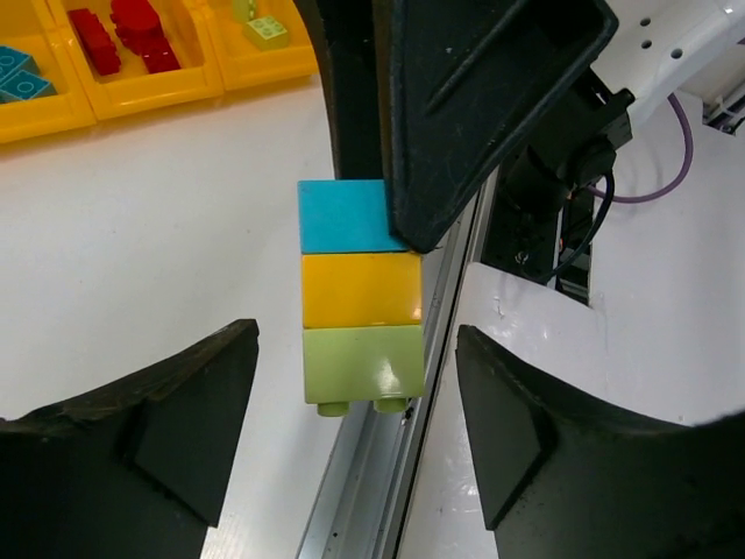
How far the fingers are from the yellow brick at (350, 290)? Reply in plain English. Approximately 3.4 centimeters.
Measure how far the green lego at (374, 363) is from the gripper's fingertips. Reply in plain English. That's about 3.2 centimeters.
